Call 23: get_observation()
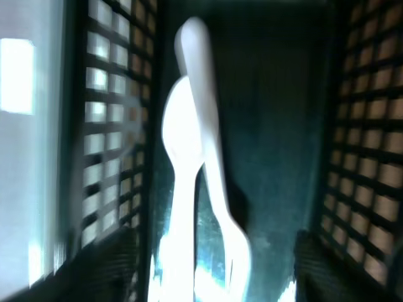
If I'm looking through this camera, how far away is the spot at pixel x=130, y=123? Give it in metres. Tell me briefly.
0.138m from the camera.
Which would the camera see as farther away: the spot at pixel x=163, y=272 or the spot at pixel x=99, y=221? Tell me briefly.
Farther: the spot at pixel x=163, y=272
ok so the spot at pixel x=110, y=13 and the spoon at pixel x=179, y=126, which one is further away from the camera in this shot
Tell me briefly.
Looks like the spoon at pixel x=179, y=126.
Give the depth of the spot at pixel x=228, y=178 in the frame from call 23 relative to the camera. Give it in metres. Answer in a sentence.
The spot at pixel x=228, y=178 in the frame from call 23 sits about 0.171m away.
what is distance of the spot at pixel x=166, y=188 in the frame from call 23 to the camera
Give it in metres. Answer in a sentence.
Its depth is about 0.174m.
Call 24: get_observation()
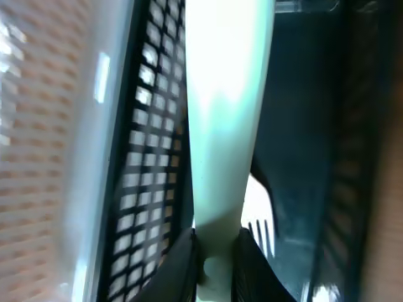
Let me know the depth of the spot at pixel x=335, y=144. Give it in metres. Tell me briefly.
Estimated at 0.185m.
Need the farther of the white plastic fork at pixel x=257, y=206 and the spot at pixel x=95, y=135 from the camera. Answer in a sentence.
I think the spot at pixel x=95, y=135.
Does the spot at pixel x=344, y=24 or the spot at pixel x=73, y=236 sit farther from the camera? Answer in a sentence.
That's the spot at pixel x=73, y=236.
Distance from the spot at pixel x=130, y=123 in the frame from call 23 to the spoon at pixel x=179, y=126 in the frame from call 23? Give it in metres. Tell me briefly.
roughly 0.032m
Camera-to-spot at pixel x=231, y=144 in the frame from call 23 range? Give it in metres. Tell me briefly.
Maybe 0.169m.
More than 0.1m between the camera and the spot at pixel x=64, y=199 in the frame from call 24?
yep
